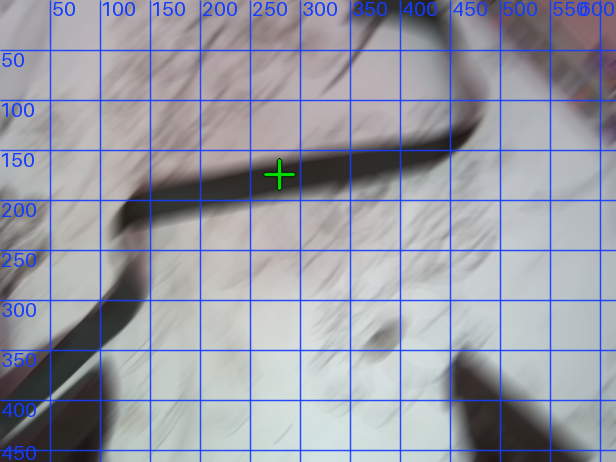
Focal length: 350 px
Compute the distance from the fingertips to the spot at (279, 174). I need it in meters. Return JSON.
{"result_m": 0.157}
